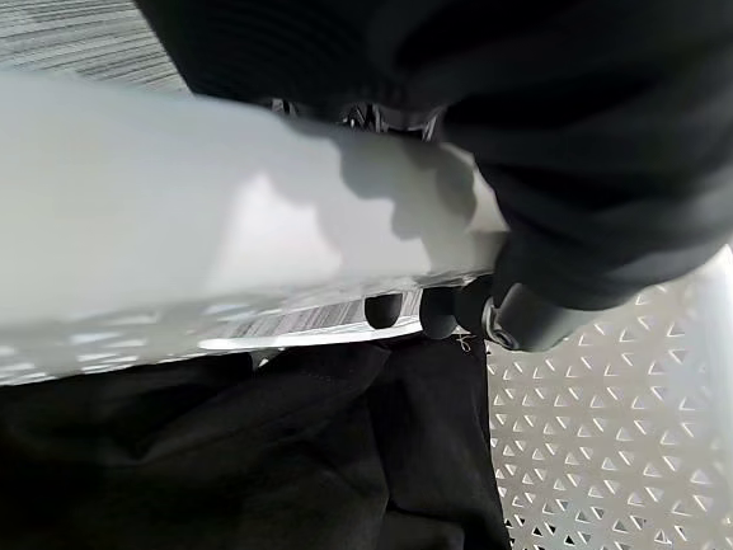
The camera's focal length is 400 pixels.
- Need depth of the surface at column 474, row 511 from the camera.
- 213 millimeters.
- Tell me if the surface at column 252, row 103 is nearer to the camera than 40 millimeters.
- Nope.
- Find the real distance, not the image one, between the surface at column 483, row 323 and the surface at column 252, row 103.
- 85 millimeters.
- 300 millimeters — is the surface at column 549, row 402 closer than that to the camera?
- Yep.
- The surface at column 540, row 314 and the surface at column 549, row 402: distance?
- 179 millimeters.
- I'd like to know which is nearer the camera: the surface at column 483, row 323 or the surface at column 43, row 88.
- The surface at column 43, row 88.
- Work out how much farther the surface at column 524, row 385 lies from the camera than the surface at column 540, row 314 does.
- 160 millimeters.
